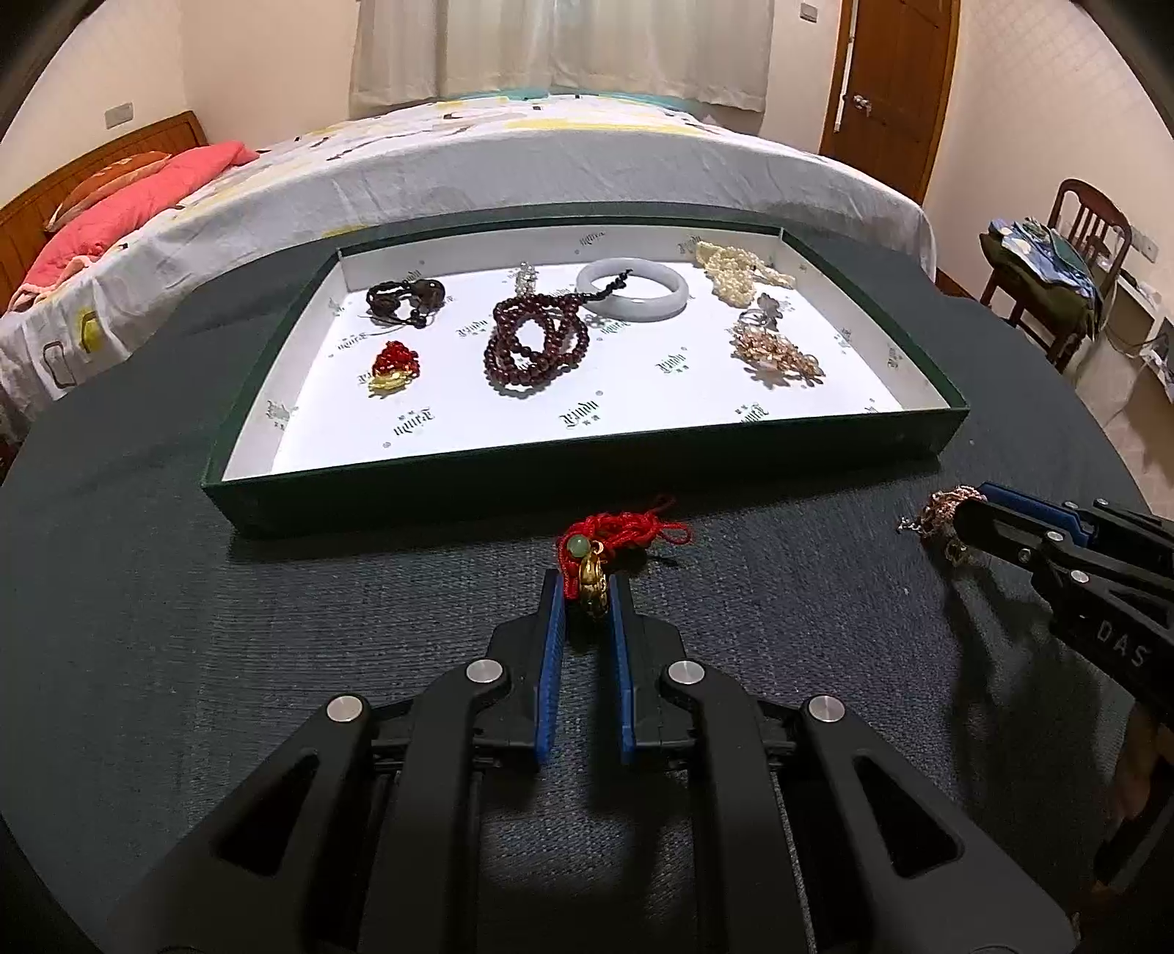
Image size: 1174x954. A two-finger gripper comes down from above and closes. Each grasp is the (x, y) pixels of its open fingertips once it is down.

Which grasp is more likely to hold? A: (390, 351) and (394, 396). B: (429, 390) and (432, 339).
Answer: A

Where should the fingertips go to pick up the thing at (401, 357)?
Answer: [[373, 353], [415, 396]]

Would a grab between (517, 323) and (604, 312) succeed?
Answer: No

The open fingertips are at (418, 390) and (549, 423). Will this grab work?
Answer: No

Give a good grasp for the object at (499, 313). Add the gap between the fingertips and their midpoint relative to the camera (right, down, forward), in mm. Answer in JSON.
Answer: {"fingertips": [[484, 313], [612, 346]], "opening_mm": 76, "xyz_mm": [-22, -76, 226]}

